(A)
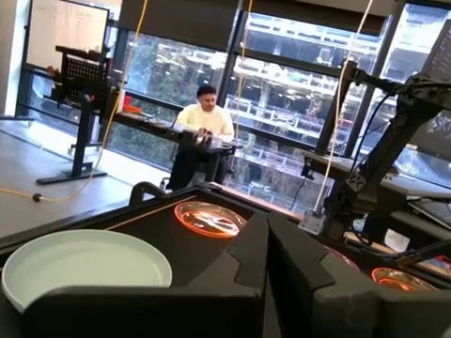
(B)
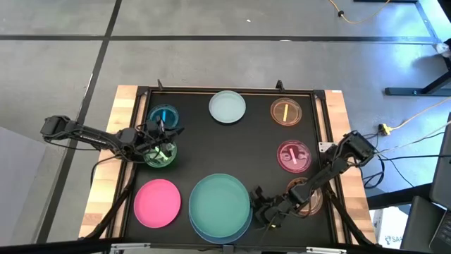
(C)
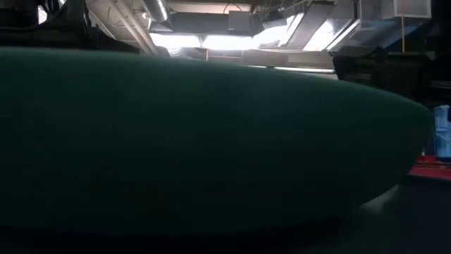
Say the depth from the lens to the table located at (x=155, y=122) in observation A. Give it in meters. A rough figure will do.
2.6 m
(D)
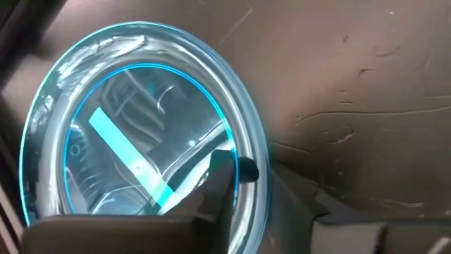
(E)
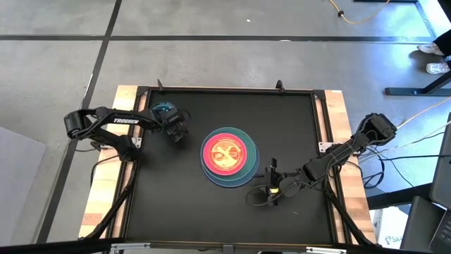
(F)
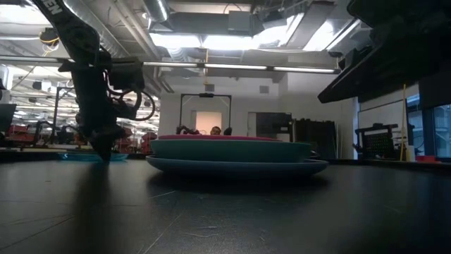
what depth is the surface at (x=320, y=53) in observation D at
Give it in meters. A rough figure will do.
0.1 m
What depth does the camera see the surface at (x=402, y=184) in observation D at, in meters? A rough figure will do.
0.1 m
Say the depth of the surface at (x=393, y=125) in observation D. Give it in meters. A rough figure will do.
0.1 m
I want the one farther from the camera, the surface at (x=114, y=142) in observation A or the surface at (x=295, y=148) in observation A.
The surface at (x=114, y=142) in observation A
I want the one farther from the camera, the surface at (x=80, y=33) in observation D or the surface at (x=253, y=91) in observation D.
The surface at (x=80, y=33) in observation D
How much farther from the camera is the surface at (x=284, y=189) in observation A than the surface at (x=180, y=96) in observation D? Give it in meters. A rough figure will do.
3.2 m
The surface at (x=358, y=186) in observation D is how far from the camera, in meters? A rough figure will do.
0.1 m
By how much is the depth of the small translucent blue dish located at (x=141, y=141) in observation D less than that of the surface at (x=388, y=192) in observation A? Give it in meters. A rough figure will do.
0.9 m
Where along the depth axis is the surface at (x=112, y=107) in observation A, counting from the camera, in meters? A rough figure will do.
2.6 m
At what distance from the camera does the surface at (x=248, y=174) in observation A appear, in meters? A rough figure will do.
3.5 m
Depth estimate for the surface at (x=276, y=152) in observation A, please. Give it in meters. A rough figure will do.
3.3 m
